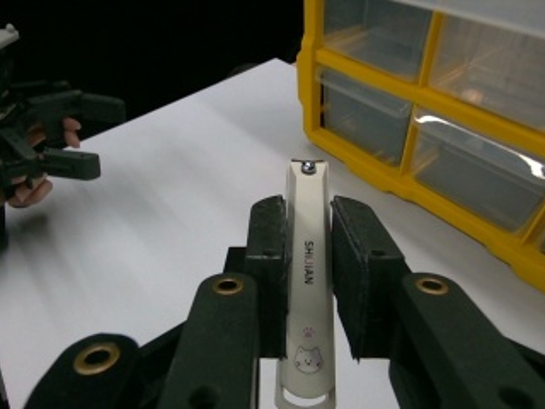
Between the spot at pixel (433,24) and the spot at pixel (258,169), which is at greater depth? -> the spot at pixel (258,169)
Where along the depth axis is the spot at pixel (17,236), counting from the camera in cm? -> 39.2 centimetres
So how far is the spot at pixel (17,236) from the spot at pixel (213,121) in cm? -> 26.9 centimetres
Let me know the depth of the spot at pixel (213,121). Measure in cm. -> 51.5 centimetres
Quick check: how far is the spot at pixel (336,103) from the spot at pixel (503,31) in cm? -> 18.1 centimetres
